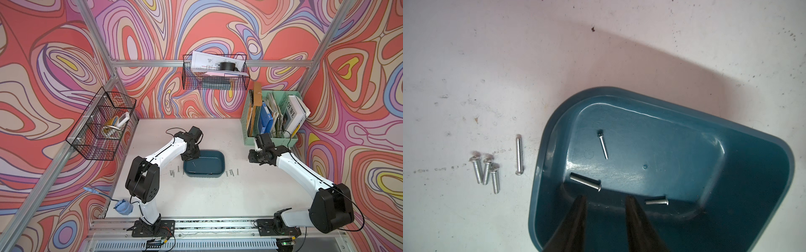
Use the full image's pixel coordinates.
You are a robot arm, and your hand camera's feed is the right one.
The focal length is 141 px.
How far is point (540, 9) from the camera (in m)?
0.140
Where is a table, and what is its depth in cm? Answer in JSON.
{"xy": [468, 65], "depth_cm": 14.4}
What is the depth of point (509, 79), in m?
0.151
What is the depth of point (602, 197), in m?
0.198
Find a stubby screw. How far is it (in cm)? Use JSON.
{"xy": [586, 183], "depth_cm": 18.9}
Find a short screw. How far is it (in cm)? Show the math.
Pixel: (657, 202)
Edge pixels: (645, 200), (668, 201)
Apparent size = √((668 - 645)² + (201 - 200)²) = 23 px
Actual size ≈ 3.5 cm
Distance = focal length × actual size / apparent size = 141 × 3.5 / 23 = 21.5 cm
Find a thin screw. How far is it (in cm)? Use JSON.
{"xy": [603, 146], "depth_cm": 17.8}
